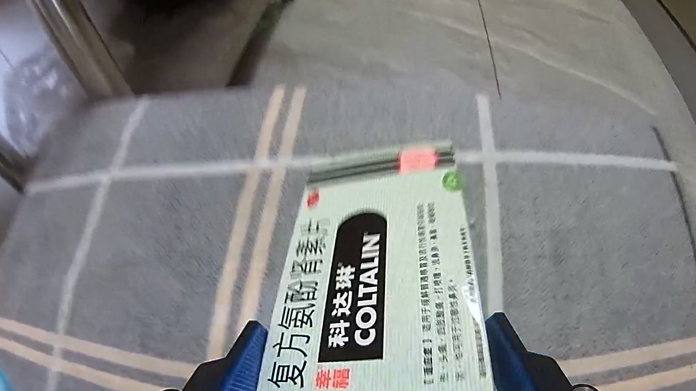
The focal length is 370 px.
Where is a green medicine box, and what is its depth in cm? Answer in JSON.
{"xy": [378, 341], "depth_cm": 10.1}
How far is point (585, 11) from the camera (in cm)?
66.2
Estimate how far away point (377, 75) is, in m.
0.56
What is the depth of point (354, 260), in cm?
12.2
